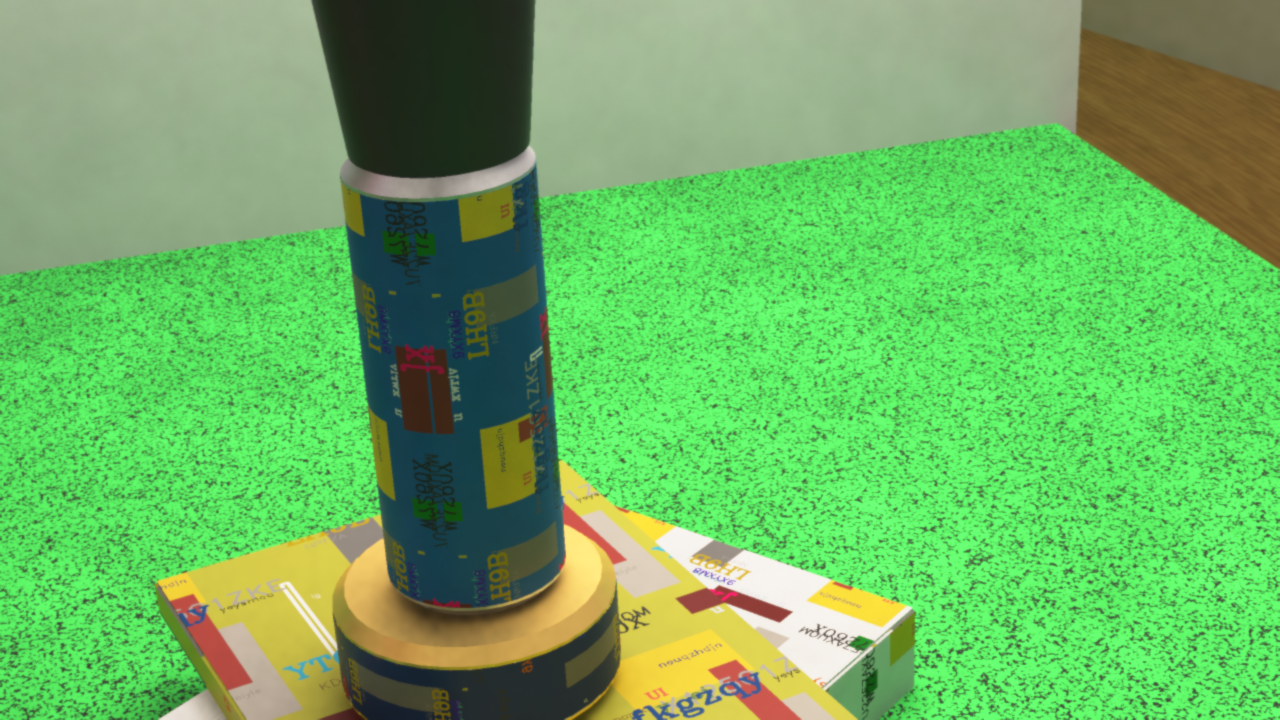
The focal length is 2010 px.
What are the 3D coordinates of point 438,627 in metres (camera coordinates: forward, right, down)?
(0.576, -0.058, 0.077)

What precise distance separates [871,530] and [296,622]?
0.23 meters

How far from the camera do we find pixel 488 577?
0.57 m

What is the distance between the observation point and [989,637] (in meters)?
0.70

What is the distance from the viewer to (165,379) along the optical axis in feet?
3.02

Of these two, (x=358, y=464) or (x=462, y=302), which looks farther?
(x=358, y=464)

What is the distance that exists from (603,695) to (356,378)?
0.34 meters

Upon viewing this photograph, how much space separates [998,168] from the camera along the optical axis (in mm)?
1113

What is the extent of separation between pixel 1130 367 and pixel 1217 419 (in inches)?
2.27

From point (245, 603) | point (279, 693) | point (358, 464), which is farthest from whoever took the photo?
point (358, 464)

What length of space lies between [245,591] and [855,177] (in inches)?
21.27

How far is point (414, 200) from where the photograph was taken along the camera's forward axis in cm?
52.2

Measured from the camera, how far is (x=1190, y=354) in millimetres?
890

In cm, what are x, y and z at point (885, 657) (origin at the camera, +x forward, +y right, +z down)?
(65.0, 7.9, 9.6)

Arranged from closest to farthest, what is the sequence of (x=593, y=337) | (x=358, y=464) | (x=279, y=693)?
(x=279, y=693), (x=358, y=464), (x=593, y=337)

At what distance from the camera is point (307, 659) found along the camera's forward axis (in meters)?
0.63

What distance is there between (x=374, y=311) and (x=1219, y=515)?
37.2cm

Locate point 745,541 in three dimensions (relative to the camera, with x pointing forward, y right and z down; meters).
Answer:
(0.763, 0.040, 0.069)

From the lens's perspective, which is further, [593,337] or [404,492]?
[593,337]

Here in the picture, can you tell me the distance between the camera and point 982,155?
1133 mm

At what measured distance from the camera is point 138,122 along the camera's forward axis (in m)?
1.03

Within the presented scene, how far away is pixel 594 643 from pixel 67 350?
0.46 metres

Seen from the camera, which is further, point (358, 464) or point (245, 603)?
point (358, 464)
